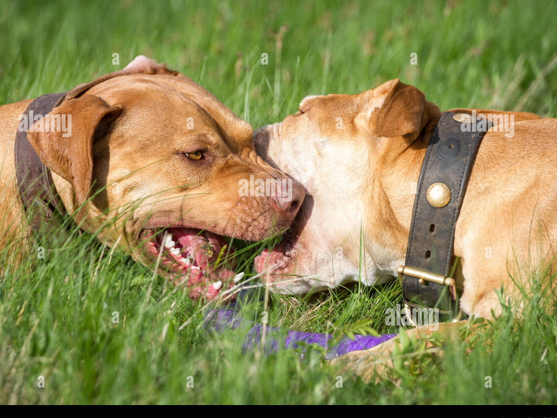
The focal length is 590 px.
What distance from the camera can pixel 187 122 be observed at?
312cm

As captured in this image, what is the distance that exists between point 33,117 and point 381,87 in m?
1.86

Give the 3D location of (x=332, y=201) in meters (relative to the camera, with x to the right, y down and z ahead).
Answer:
(0.29, -0.04, 3.19)

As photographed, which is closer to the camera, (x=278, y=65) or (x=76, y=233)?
(x=76, y=233)

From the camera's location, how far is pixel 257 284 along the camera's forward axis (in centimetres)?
289

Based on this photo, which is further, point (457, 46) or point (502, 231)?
point (457, 46)

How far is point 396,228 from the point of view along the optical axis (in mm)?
3045

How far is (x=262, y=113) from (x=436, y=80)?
1.92 meters

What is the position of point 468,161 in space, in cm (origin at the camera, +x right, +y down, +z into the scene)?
(91, -23, 288)

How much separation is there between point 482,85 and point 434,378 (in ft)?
12.9

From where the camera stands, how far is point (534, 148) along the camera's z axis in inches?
116

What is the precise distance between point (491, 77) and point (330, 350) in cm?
418

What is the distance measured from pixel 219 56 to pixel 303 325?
3.45 m

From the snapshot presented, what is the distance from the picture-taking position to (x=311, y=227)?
3.27 meters

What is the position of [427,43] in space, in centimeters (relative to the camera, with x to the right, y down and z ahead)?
(153, -170, 616)

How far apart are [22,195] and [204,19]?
407cm

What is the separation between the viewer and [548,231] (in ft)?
9.22

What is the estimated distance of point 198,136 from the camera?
123 inches

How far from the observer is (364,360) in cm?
258

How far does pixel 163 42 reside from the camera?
645 cm

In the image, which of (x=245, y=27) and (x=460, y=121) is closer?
(x=460, y=121)
